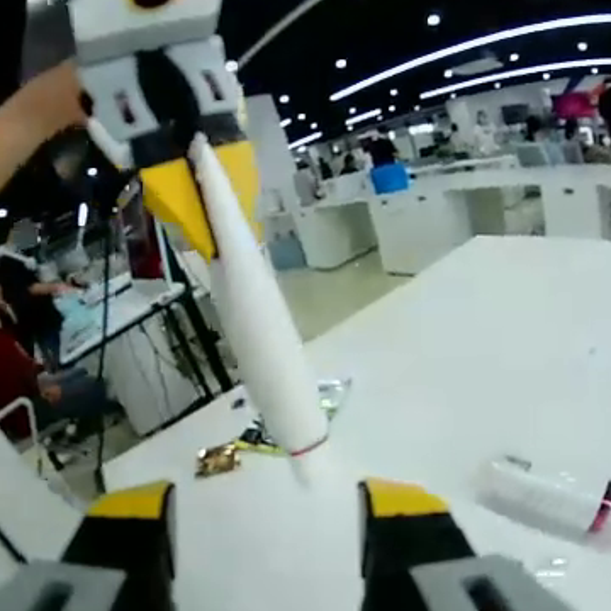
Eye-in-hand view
Q1. What gripper opening do I need for the white tube at pixel (x=258, y=326)? Reply in plain English.
A1. Something like 1.1 inches.

